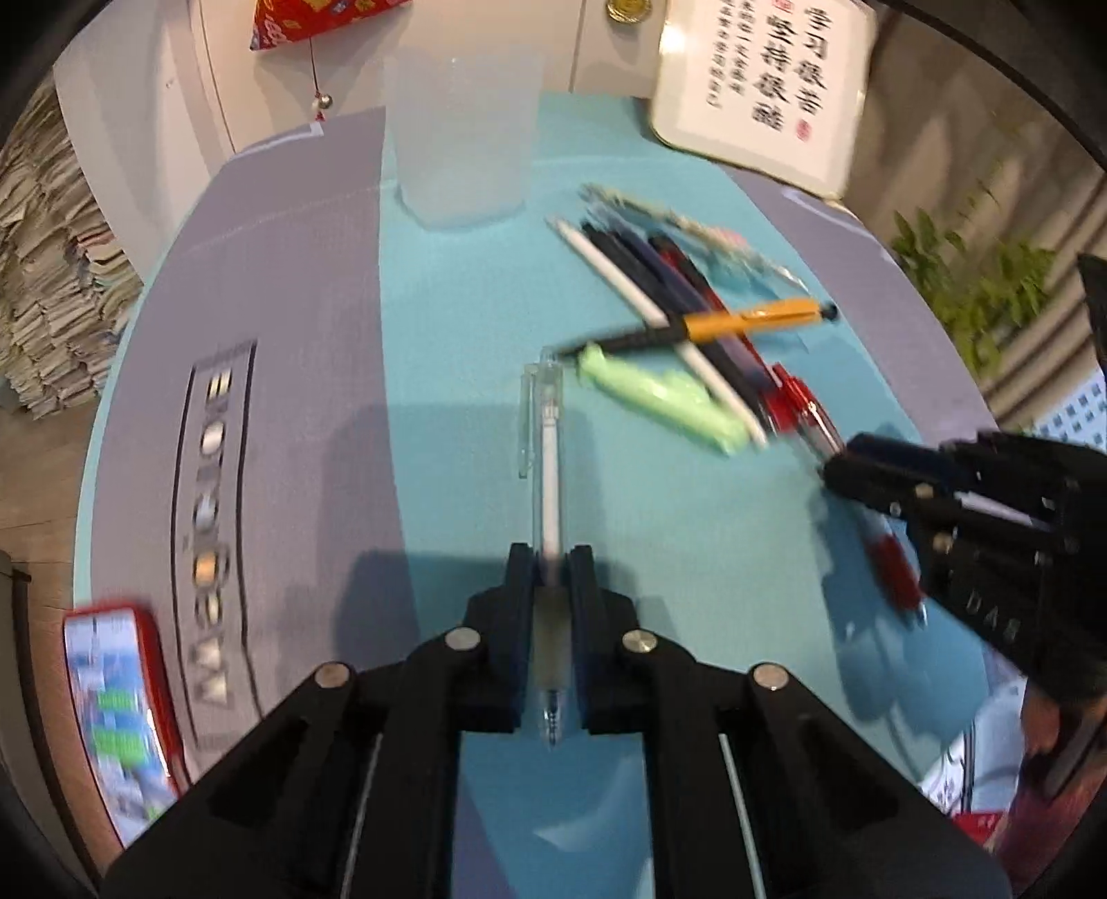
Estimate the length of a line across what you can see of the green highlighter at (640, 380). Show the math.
Actual span ≈ 7.0 cm
Edges: (582, 352), (748, 434)
Span in pixels = √((748 − 582)² + (434 − 352)²) = 185 px
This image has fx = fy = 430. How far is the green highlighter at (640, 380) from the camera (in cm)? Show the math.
Depth = focal length × actual span / span in pixels = 430 × 7.0 / 185 = 16.3 cm
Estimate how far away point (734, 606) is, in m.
0.13
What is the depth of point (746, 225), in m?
0.23
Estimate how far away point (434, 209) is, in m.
0.18
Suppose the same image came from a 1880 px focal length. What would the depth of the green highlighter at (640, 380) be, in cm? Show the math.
Depth = focal length × actual span / span in pixels = 1880 × 7.0 / 185 = 71.1 cm
